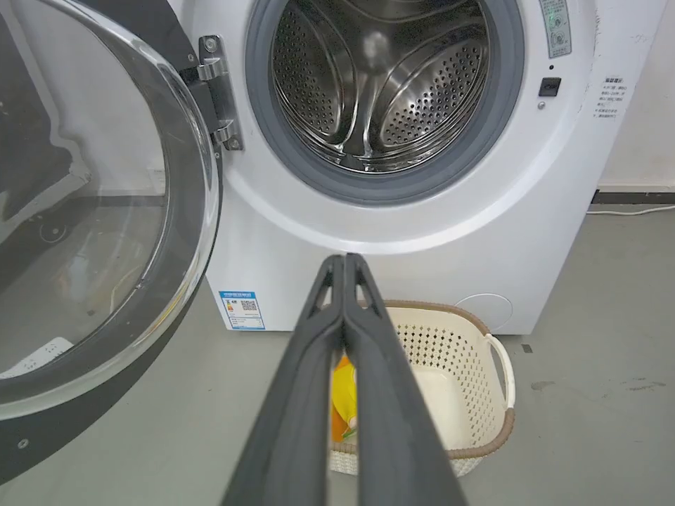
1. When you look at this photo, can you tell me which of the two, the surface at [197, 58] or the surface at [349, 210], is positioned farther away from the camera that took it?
The surface at [349, 210]
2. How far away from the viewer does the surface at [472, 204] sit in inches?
Approx. 19.7 inches
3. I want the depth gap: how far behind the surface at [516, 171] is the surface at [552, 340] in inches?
Approx. 8.3 inches
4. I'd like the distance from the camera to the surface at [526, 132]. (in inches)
Approx. 16.9 inches
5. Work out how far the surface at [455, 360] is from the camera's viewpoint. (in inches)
Approx. 23.4 inches
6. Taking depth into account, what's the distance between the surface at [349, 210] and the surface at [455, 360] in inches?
Approx. 12.7 inches
